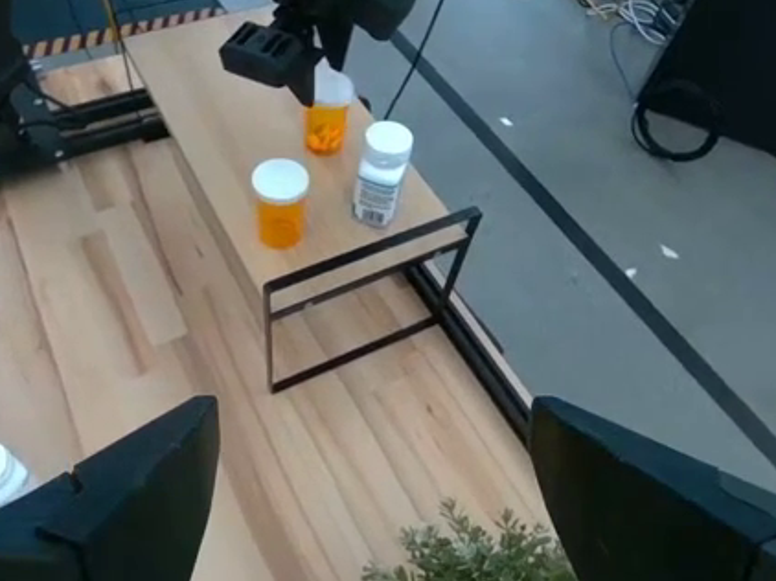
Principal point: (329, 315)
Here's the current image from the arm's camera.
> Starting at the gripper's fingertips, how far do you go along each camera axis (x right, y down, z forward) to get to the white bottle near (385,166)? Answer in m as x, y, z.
(0.039, -0.140, 0.375)
